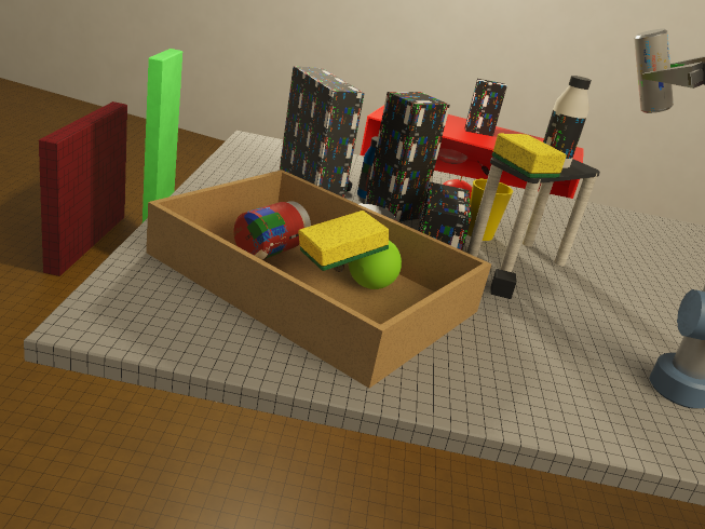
further back: the box located at x=406, y=152 or the jar located at x=271, y=229 - the box
depth reading for pixel x=87, y=119 - 97.1 inches
the sponge located at x=343, y=240 depth value - 33.0 inches
